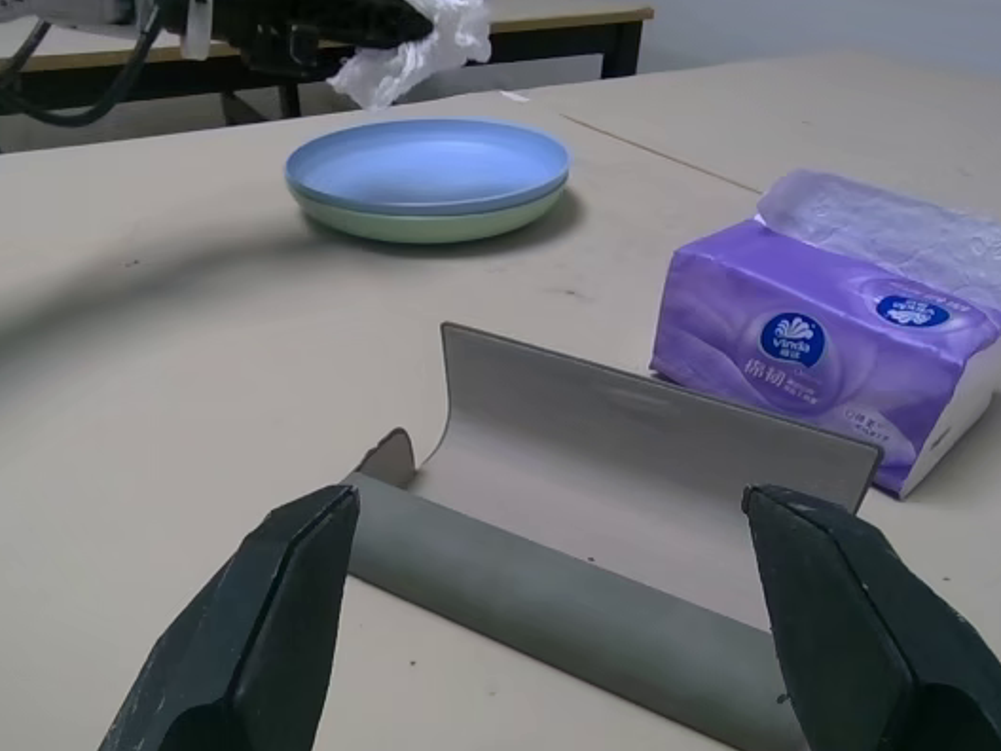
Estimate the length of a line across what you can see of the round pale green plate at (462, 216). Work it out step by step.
Actual span ≈ 14.6 cm
Opposite edges: (314, 218), (543, 215)
Apparent span = √((543 - 314)² + (218 - 215)²) = 229 px
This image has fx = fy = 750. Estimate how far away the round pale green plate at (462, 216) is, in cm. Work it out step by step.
Distance from the camera = focal length × actual span / apparent span = 750 × 14.6 / 229 = 47.8 cm
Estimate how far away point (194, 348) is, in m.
0.36
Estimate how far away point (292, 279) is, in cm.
42.8
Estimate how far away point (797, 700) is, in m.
0.10
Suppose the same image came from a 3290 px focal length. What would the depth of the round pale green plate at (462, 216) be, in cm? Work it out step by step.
Distance from the camera = focal length × actual span / apparent span = 3290 × 14.6 / 229 = 209.8 cm
